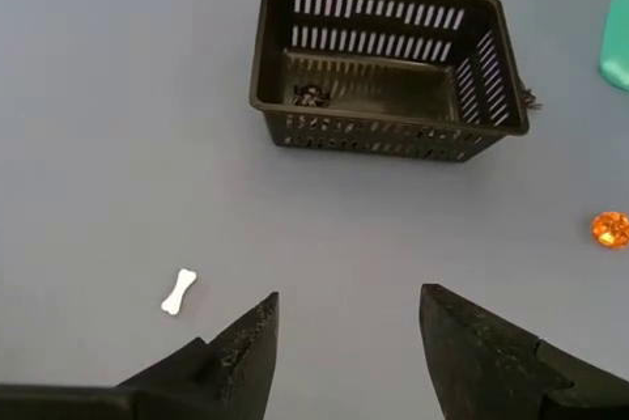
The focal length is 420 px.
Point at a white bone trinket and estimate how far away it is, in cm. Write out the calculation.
Location: (179, 292)
Endpoints: (167, 313), (190, 269)
Apparent size = √((190 − 167)² + (313 − 269)²) = 50 px
Real size ≈ 2.6 cm
Distance = focal length × real size / apparent size = 420 × 2.6 / 50 = 21.8 cm
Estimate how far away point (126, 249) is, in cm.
23.9
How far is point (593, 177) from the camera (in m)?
0.292
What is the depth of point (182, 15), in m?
0.319
